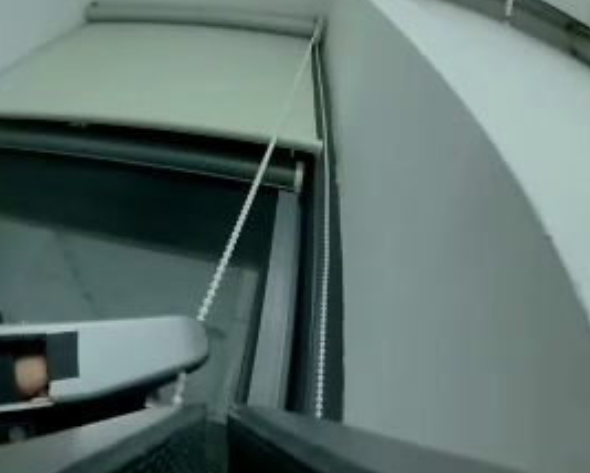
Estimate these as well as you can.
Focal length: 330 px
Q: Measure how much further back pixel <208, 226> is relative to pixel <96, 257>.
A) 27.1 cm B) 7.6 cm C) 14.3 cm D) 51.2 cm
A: B
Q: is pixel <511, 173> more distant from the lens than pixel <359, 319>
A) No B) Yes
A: A
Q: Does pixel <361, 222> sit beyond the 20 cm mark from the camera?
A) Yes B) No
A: A
